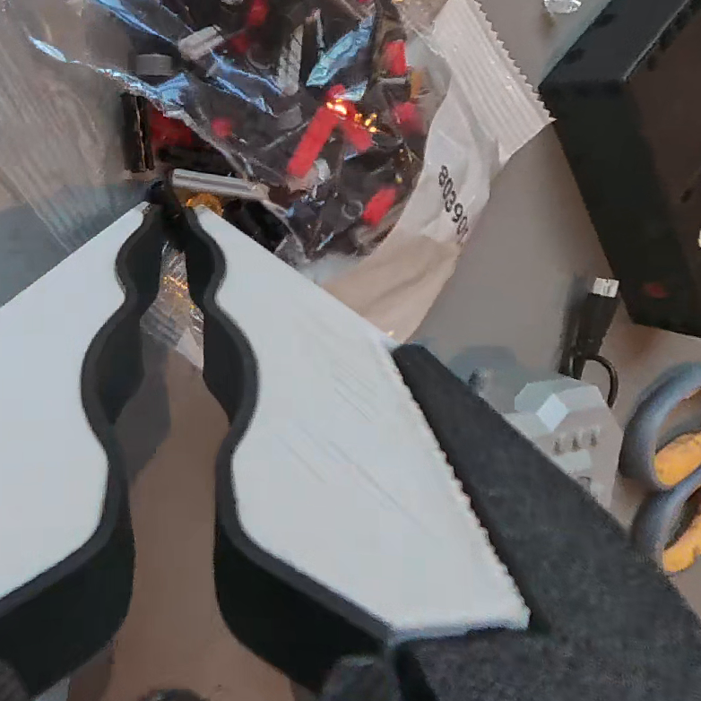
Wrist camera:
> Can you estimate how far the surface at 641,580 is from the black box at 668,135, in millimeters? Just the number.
177
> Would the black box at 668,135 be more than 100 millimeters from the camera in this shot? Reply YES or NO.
YES
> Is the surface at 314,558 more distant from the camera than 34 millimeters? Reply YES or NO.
YES
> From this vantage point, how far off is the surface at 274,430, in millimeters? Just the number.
86
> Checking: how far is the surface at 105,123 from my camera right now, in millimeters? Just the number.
134
